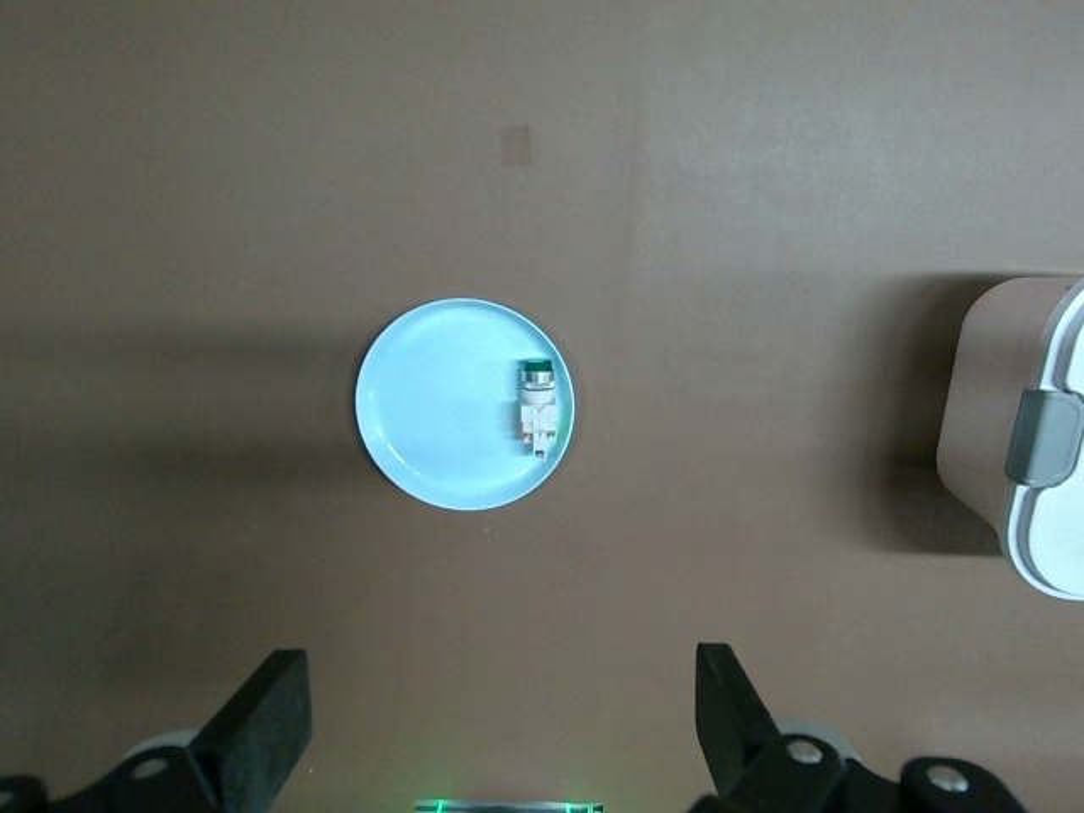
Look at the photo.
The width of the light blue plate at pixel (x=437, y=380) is 18.5 cm.
